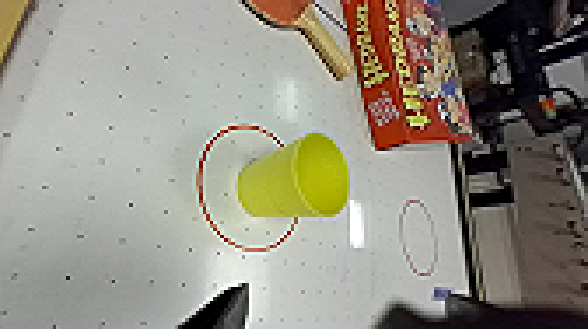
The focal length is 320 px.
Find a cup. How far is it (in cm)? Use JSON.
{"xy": [292, 176], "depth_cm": 24.2}
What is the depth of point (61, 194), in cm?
20.2
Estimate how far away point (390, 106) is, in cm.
48.1
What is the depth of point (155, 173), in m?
0.248
